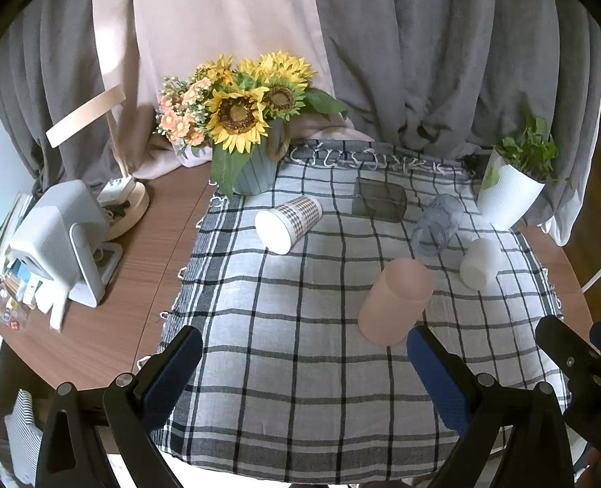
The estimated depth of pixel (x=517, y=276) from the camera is 13.5 inches.
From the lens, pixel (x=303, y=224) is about 14.7 inches away.
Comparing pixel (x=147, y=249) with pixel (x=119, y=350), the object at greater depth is pixel (x=147, y=249).
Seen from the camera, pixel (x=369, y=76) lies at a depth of 15.8 inches.
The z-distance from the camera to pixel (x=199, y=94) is 10.6 inches.
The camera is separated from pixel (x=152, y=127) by 21.2 inches.
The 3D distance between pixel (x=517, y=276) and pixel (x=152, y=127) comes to 36.4 inches.
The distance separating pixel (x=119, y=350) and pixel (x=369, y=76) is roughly 25.7 inches.
